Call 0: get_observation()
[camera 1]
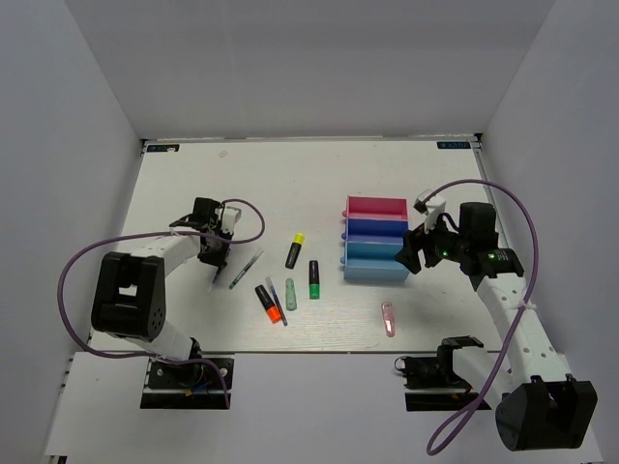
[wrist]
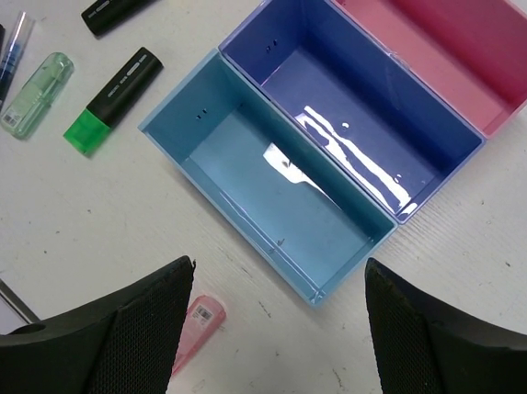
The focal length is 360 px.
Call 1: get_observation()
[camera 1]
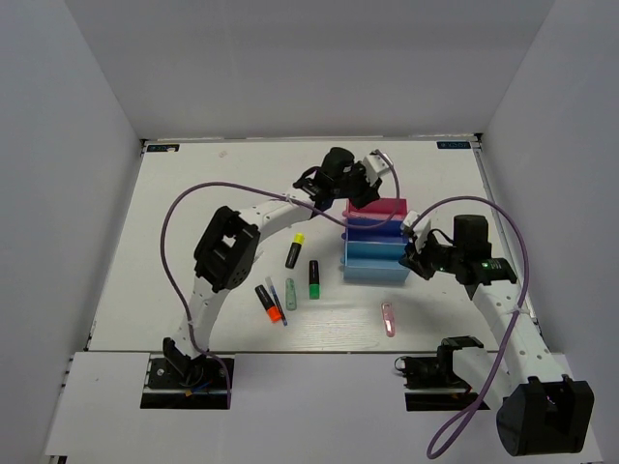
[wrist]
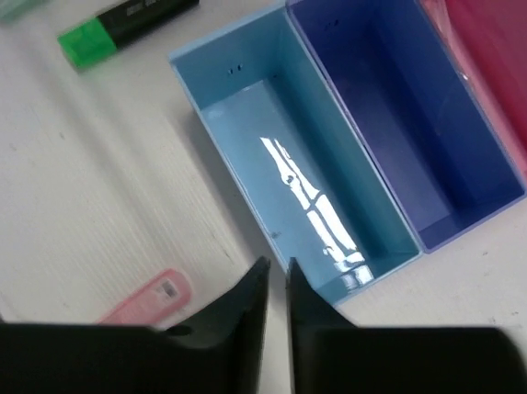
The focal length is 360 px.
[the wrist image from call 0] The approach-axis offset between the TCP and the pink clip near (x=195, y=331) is 3 cm.
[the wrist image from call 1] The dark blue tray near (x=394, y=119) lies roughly 18 cm from the fingertips.
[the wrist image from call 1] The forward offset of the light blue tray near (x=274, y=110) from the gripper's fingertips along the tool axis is 16 cm.
